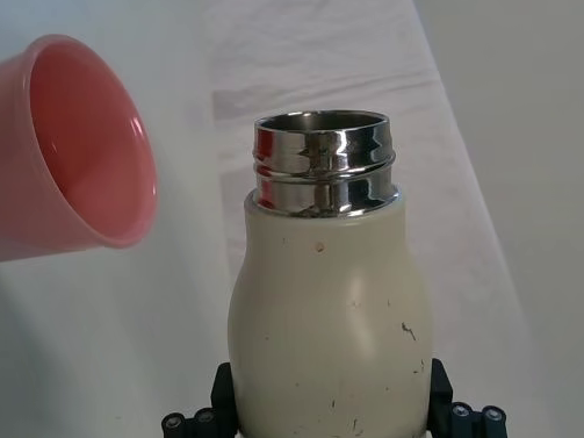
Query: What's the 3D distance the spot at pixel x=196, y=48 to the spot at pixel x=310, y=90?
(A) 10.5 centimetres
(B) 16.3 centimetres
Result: (B)
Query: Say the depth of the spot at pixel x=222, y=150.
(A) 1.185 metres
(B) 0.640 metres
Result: (B)
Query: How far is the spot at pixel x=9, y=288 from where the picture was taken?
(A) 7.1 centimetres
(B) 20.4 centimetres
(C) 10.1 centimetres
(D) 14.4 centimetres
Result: (B)
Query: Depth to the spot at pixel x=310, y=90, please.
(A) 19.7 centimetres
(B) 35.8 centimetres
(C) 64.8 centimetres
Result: (C)
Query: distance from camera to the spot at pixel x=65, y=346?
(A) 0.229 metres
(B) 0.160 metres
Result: (A)
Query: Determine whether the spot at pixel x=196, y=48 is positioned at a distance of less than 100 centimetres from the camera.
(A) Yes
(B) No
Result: (A)
